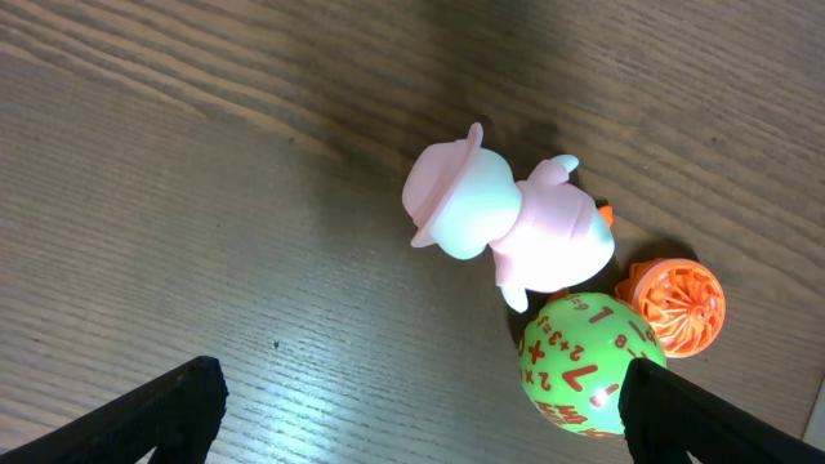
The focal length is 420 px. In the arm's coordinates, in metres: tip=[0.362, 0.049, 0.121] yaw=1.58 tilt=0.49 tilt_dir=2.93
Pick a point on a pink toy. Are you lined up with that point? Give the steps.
Pink toy: pixel (534, 218)
Going straight down, the gripper lands at: (384, 298)
Offset right in the image: about 0.064 m
Offset up in the image: about 0.041 m
Image right, in the arm's axes = (cos(yaw), sin(yaw)) = (cos(1.58), sin(1.58)) = (-0.009, 1.000)
Image up, in the arm's axes = (-sin(yaw), cos(yaw)) = (-1.000, -0.009)
Move = offset right * image right + offset up * image up = 0.064 * (-0.009, 1.000) + 0.041 * (-1.000, -0.009) = (-0.042, 0.064) m
Goal = tip + move = (0.362, 0.049) + (-0.042, 0.064) = (0.320, 0.113) m
Distance to move = sqrt((-0.042)^2 + 0.064^2) = 0.077 m
Lined up (within 0.02 m)? 0.077 >= 0.02, so no
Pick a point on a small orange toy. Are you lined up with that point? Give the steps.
Small orange toy: pixel (672, 289)
Going straight down, the gripper lands at: (384, 298)
Offset right in the image: about 0.148 m
Offset up in the image: about 0.007 m
Image right, in the arm's axes = (cos(yaw), sin(yaw)) = (cos(1.58), sin(1.58)) = (-0.009, 1.000)
Image up, in the arm's axes = (-sin(yaw), cos(yaw)) = (-1.000, -0.009)
Move = offset right * image right + offset up * image up = 0.148 * (-0.009, 1.000) + 0.007 * (-1.000, -0.009) = (-0.008, 0.148) m
Goal = tip + move = (0.362, 0.049) + (-0.008, 0.148) = (0.354, 0.197) m
Distance to move = sqrt((-0.008)^2 + 0.148^2) = 0.148 m
Lined up (within 0.02 m)? 0.148 >= 0.02, so no
